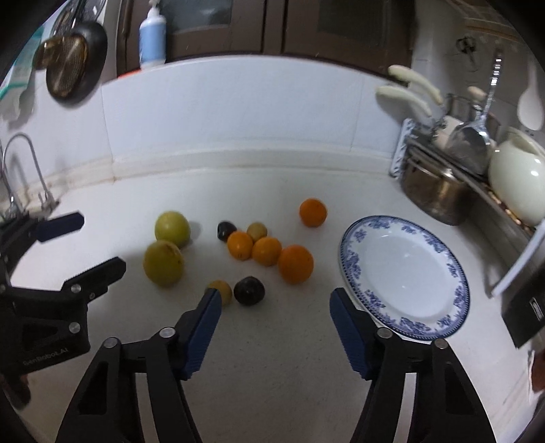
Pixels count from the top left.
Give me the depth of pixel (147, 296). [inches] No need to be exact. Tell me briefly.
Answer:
Relative to the camera, pixel (147, 296) sits at a depth of 8 inches.
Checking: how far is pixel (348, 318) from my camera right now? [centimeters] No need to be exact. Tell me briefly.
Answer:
Pixel (348, 318) is at a depth of 8 centimeters.
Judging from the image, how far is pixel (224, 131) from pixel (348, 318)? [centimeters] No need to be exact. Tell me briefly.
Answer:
The straight-line distance between pixel (224, 131) and pixel (348, 318) is 42 centimeters.
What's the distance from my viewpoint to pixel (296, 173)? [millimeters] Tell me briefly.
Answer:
The distance from the camera to pixel (296, 173) is 427 millimeters.
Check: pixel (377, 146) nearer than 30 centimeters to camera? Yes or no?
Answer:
no
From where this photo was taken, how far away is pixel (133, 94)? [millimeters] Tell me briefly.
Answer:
Pixel (133, 94) appears at a camera distance of 288 millimeters.
